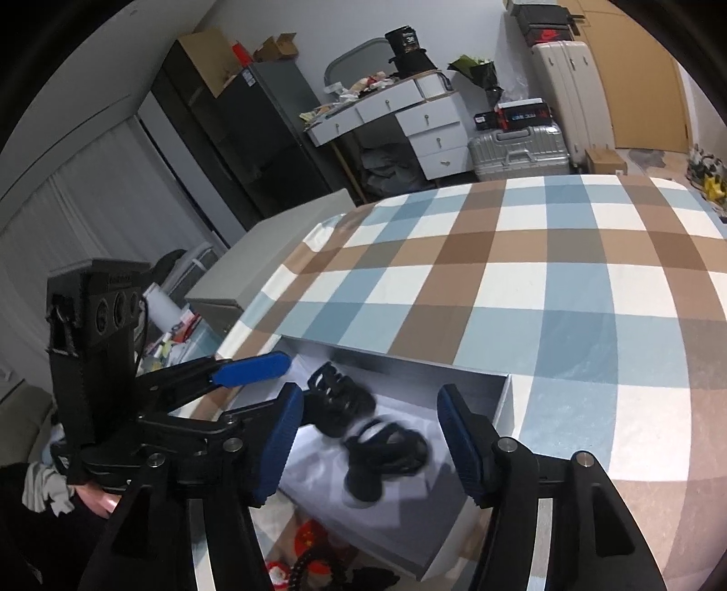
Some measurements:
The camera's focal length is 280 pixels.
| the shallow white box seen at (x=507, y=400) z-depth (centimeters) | 10.9 |
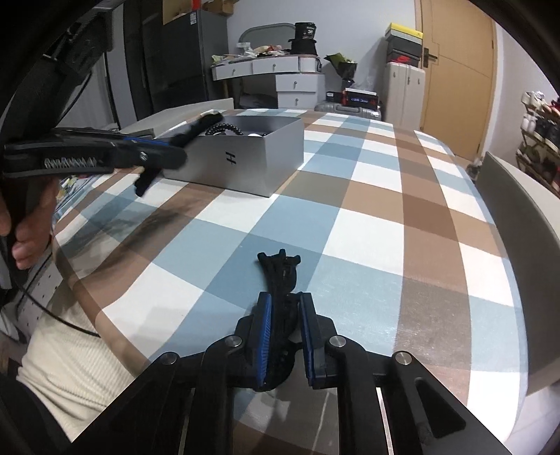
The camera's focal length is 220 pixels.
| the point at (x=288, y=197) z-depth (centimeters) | 21.6 |
